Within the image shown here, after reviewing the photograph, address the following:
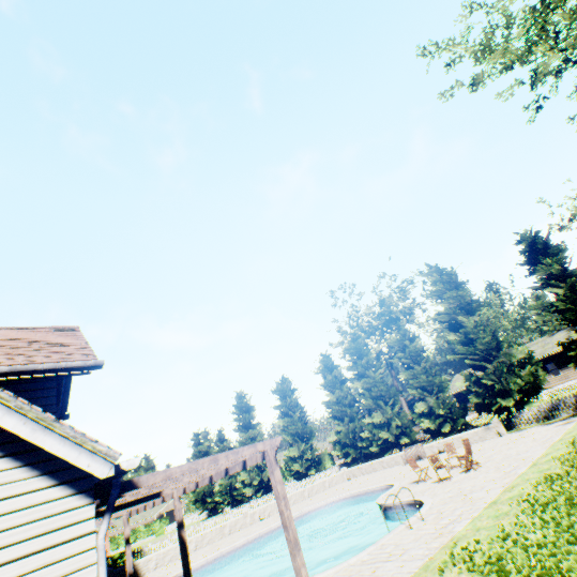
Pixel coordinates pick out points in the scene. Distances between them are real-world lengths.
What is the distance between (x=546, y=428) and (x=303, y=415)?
82.8 ft

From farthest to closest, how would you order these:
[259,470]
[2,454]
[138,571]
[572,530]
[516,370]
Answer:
[259,470] > [516,370] > [138,571] > [572,530] > [2,454]

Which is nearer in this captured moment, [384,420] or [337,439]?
[384,420]

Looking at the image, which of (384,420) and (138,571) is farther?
(384,420)

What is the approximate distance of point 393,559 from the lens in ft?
27.7

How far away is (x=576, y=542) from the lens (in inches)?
239

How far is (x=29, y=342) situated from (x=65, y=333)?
865 mm

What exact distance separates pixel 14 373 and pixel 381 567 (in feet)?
28.8

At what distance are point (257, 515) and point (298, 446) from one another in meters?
12.6

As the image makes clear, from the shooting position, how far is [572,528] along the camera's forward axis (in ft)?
21.8

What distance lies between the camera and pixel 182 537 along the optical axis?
368 inches

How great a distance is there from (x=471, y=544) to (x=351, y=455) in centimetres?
2816

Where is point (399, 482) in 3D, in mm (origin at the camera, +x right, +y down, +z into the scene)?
(6213, 10767, 19516)

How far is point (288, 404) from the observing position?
40.0 metres

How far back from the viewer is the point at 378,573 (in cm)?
795

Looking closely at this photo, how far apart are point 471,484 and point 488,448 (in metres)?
8.63

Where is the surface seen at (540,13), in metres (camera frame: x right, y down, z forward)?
(12.10, -13.24, 16.00)

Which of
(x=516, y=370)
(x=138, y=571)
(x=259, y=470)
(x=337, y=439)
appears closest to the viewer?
(x=138, y=571)

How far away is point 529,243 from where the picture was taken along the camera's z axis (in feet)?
80.9

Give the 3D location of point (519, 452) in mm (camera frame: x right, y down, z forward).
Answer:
(10257, 7236, 15480)

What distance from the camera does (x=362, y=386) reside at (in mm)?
32466

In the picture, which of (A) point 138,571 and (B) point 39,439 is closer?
(B) point 39,439

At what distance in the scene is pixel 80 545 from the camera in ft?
14.6
